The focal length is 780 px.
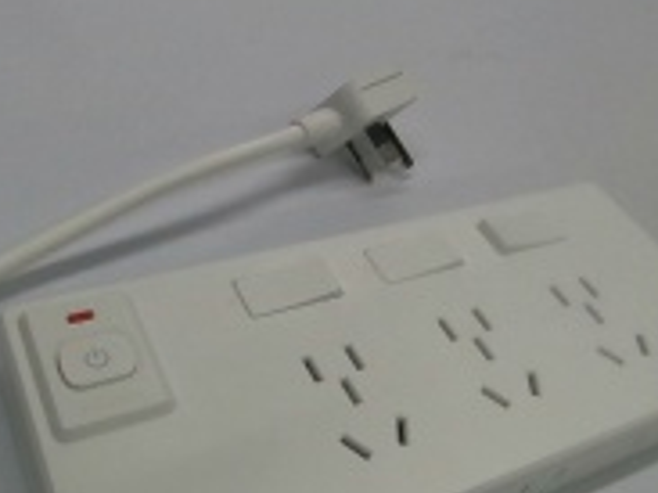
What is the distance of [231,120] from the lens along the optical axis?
0.304m

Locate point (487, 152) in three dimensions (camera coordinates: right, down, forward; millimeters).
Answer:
(65, -39, 332)

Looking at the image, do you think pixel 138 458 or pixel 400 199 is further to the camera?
pixel 400 199

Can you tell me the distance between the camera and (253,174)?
28.4cm

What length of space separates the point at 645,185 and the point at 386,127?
0.393ft

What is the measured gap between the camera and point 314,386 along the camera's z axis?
19.7 cm

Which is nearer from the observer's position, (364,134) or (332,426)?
(332,426)

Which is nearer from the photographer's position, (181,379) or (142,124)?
(181,379)

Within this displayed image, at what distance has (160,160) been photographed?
0.276m

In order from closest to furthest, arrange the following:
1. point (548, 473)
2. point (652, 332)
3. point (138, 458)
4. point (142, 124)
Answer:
point (138, 458), point (548, 473), point (652, 332), point (142, 124)

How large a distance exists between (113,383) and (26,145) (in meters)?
0.122

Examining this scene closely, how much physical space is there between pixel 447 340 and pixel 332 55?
0.180 metres

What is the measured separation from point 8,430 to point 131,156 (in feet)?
0.373

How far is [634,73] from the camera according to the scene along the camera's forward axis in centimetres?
41.8

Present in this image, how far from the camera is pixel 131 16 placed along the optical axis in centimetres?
34.0

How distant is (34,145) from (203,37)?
4.21 inches

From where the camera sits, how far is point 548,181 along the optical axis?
32.7 centimetres

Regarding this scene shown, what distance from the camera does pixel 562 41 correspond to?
42.6 centimetres

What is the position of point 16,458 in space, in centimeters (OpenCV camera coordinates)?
(-7.9, 5.3, 19.0)

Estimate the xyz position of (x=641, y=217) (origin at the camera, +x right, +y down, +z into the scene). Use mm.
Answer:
(124, -12, 326)

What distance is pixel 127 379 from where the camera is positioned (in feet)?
0.597

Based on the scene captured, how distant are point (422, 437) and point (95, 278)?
10.7 centimetres

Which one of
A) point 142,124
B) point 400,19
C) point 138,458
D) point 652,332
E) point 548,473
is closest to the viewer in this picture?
point 138,458
